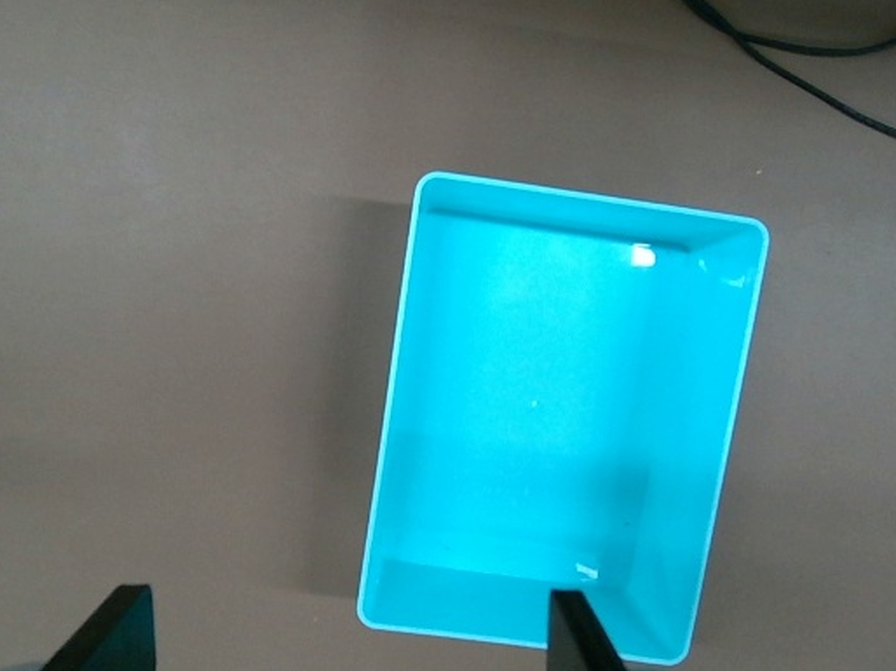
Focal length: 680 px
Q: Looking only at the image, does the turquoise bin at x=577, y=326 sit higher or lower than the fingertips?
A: The turquoise bin at x=577, y=326 is higher in the image.
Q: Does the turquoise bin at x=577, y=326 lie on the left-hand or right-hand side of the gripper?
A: Right for the turquoise bin.
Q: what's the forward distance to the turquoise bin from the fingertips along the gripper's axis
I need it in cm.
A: 39.9 centimetres.
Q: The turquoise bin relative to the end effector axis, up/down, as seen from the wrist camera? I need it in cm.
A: 4.1 centimetres up in the tool frame.
